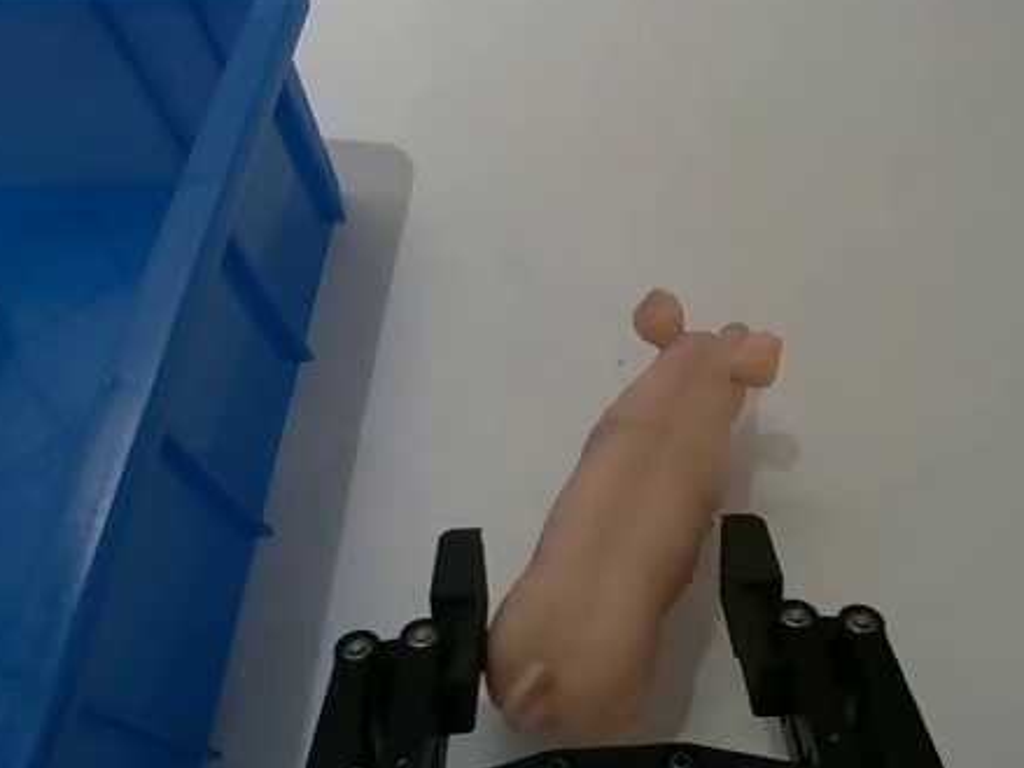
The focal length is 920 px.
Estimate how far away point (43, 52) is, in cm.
23.6
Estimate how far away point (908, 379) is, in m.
0.230
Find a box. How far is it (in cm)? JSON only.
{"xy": [187, 346], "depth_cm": 16.8}
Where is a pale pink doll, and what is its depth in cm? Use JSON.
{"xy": [635, 500], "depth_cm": 17.0}
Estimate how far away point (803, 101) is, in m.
0.287
